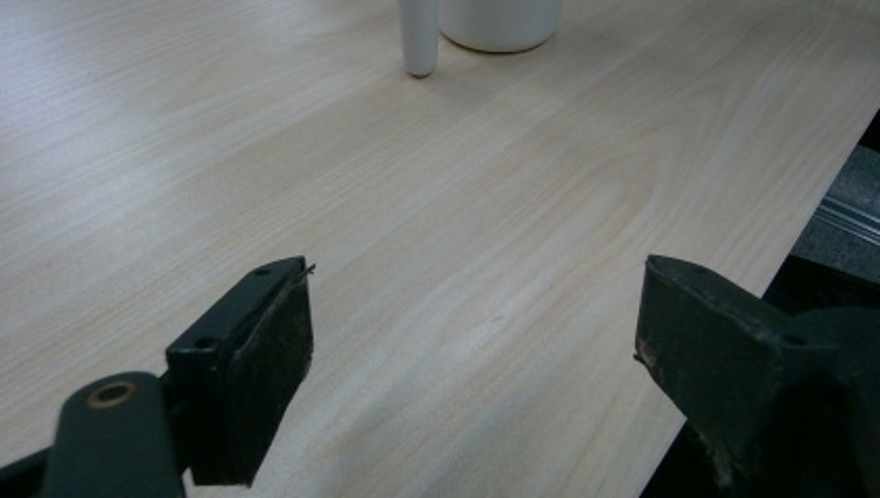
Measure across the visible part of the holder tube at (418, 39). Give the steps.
True span ~ 1.6 cm
Edge pixels: (403, 39), (436, 39)
Apparent span = 436 - 403 = 33 px
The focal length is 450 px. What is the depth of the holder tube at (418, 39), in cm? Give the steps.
Distance from the camera = focal length * true span / apparent span = 450 * 1.6 / 33 = 21.8 cm
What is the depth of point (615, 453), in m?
0.120
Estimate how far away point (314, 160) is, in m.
0.190
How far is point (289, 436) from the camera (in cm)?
12.2
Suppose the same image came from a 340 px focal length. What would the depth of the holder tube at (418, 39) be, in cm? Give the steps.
Distance from the camera = focal length * true span / apparent span = 340 * 1.6 / 33 = 16.5 cm
